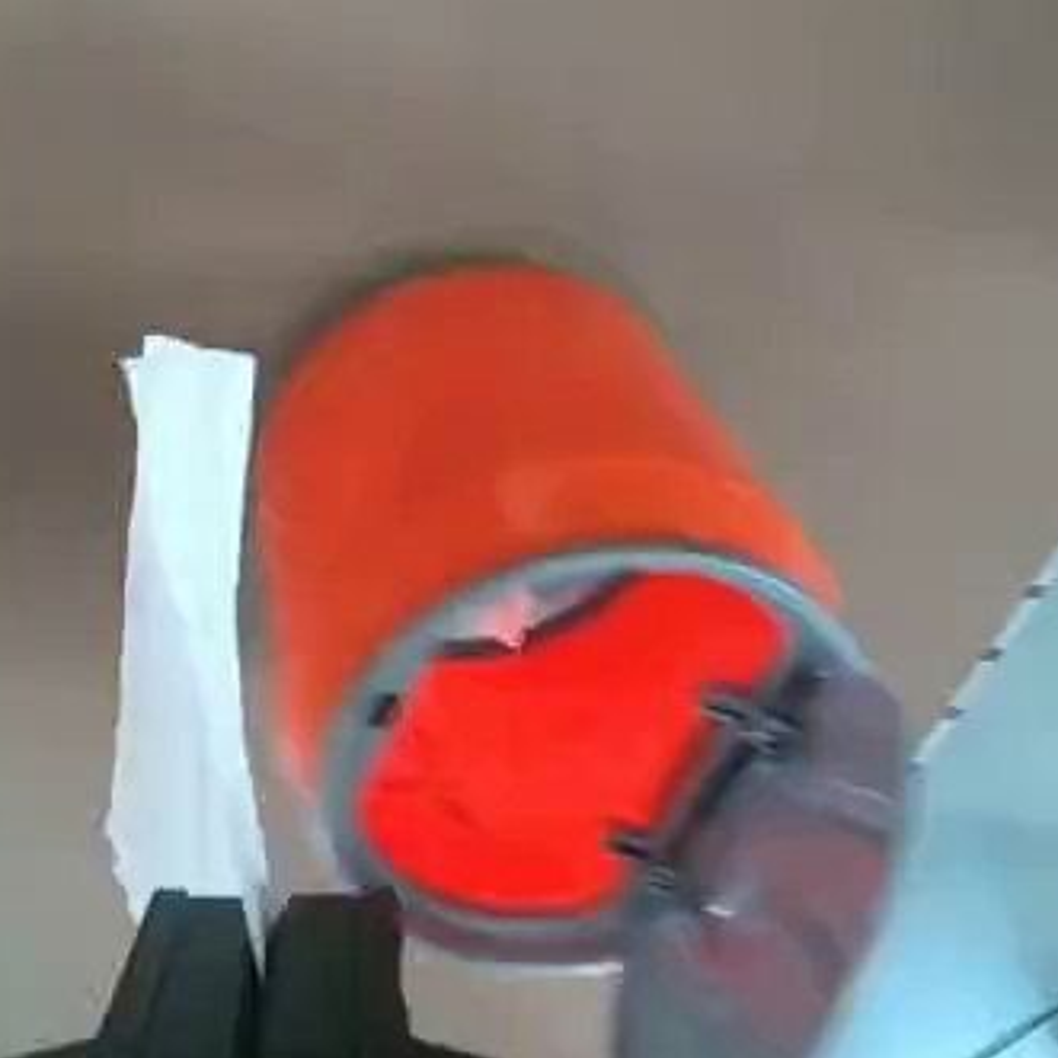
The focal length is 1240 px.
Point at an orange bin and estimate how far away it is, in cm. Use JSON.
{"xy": [522, 551], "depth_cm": 32.4}
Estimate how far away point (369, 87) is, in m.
0.45
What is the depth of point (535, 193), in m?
0.47
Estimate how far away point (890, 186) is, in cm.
48.6
